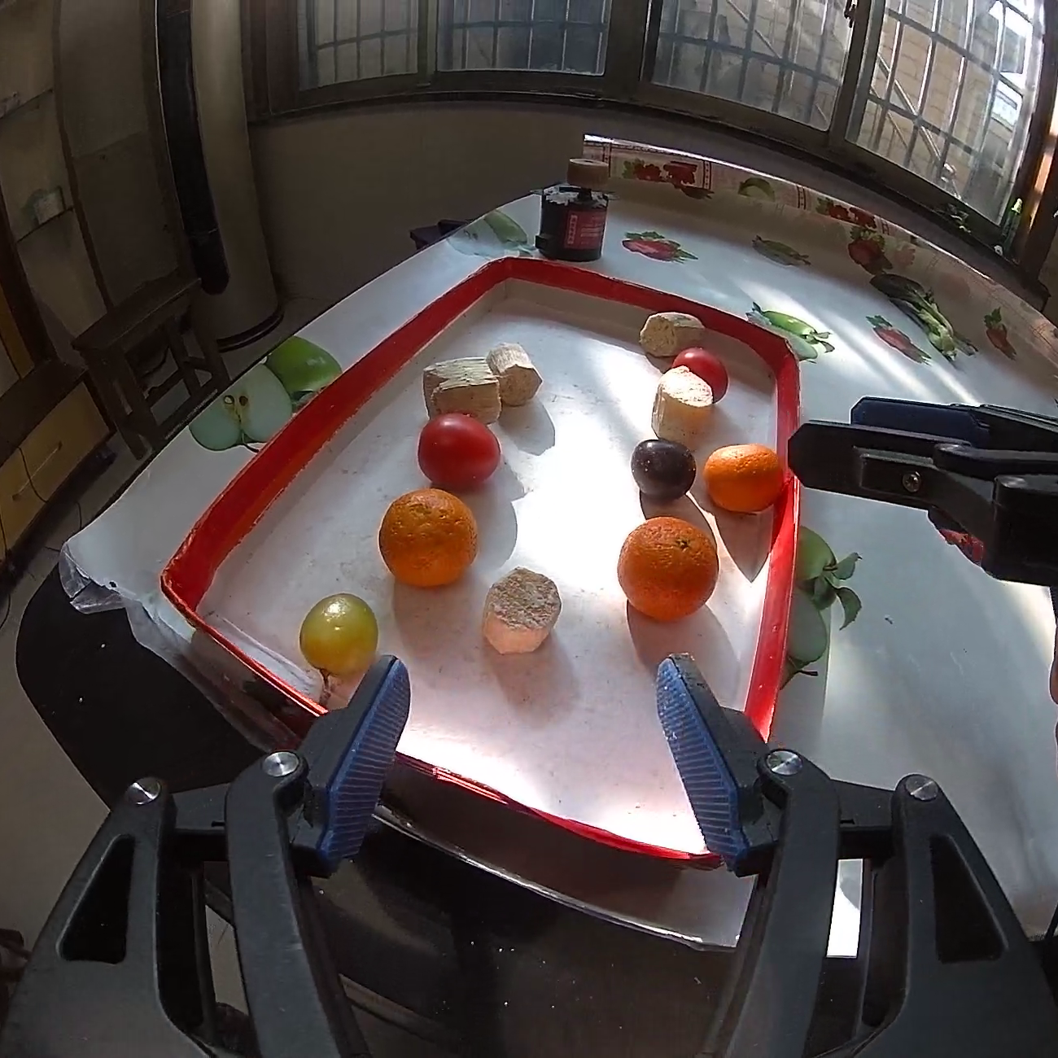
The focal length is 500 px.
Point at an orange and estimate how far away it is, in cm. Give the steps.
Pixel: (667, 570)
Endpoints: (644, 614), (690, 523)
Size in pixels = sqrt((690 - 644)^2 + (614 - 523)^2) = 102 px
True size: about 3.5 cm
Distance from the camera = focal length * true size / size in pixels = 500 * 3.5 / 102 = 17.2 cm
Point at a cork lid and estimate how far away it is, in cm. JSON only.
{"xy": [581, 170], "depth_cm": 33.0}
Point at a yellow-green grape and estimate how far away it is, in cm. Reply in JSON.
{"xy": [337, 633], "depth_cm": 14.7}
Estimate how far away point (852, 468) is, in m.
0.112
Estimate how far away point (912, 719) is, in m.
0.158
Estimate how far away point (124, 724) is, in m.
0.133
